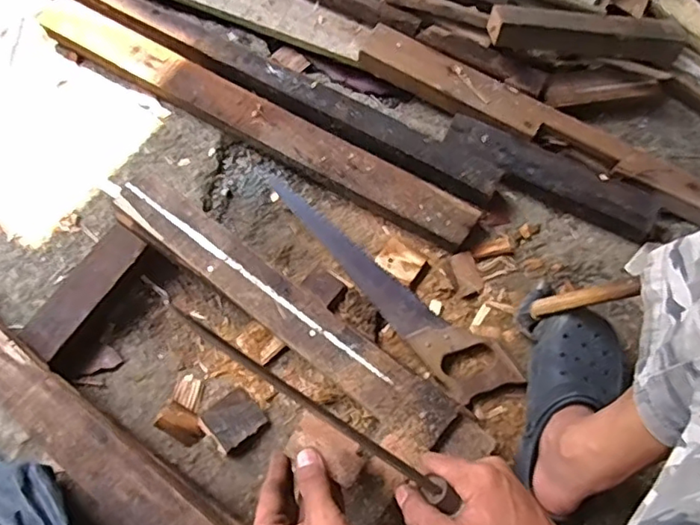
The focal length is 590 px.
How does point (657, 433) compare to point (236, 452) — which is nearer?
point (657, 433)

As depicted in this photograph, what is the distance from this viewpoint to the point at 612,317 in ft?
2.72

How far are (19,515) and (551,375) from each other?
632 mm

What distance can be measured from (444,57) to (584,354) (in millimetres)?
468

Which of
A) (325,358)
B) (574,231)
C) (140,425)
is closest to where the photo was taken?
(325,358)

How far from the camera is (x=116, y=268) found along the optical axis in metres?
0.79

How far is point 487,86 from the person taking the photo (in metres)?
0.87

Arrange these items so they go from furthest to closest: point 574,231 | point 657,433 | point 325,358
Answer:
point 574,231
point 325,358
point 657,433

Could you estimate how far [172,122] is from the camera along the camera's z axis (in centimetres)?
91.1

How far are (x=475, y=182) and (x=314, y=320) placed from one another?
30.4 centimetres

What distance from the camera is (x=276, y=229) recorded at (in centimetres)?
88.1

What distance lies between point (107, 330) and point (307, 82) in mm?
454

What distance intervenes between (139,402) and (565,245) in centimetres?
63.2

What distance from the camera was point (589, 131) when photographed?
2.778ft

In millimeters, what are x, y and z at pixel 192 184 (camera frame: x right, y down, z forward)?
(-234, -115, 875)

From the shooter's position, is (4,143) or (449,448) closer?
(449,448)

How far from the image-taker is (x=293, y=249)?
2.847ft

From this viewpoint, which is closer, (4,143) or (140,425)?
(140,425)

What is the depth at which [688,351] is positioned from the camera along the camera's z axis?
492 millimetres

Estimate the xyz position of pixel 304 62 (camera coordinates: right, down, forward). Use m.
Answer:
(-0.074, -0.326, 0.964)

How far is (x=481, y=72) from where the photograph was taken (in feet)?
2.86

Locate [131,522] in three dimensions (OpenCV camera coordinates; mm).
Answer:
(-239, 284, 637)

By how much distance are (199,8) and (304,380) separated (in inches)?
23.95
